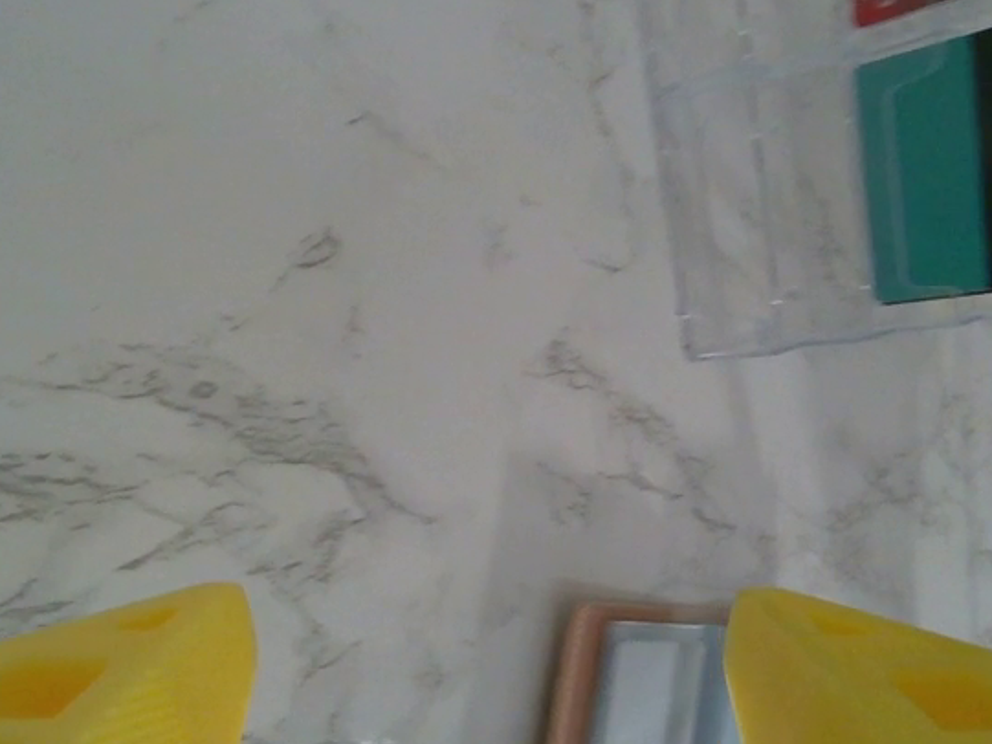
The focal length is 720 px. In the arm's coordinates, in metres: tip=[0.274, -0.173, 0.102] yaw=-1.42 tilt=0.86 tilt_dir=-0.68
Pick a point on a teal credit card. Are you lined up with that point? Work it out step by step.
Teal credit card: pixel (956, 142)
Spot straight below the gripper: (233, 533)
Error right in the image ≈ 0.217 m
Error up in the image ≈ 0.123 m
Image right, in the arm's axes = (cos(yaw), sin(yaw)) = (cos(-1.42), sin(-1.42)) = (0.150, -0.989)
Image up, in the arm's axes = (-sin(yaw), cos(yaw)) = (0.989, 0.150)
Move = error right × image right + error up × image up = 0.217 × (0.150, -0.989) + 0.123 × (0.989, 0.150) = (0.154, -0.196) m
Target = tip + move = (0.274, -0.173) + (0.154, -0.196) = (0.428, -0.369) m
Distance to move = √(0.154² + (-0.196)²) = 0.249 m
Lined up (within 0.02 m)? 0.249 ≥ 0.02, so no
